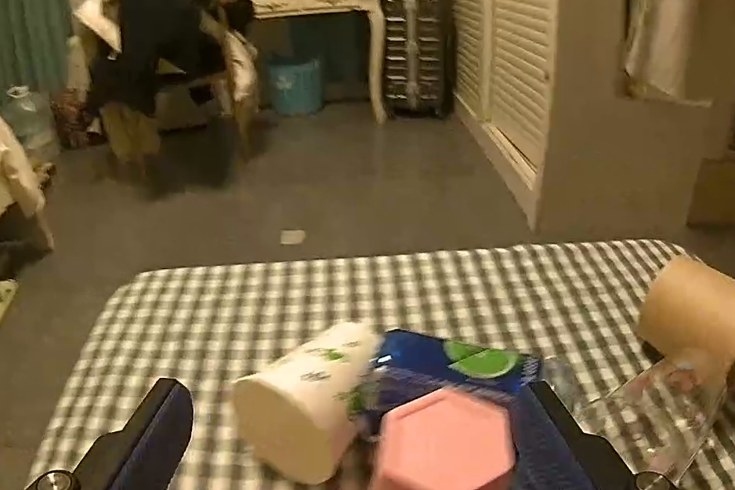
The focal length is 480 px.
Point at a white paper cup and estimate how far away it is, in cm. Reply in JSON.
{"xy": [297, 408], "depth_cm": 22.1}
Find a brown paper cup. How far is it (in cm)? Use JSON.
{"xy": [702, 310], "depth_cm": 25.5}
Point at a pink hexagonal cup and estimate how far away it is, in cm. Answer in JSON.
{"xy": [445, 451], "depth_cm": 16.4}
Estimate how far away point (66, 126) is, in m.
2.366
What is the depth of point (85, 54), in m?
1.653
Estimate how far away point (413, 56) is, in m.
2.155
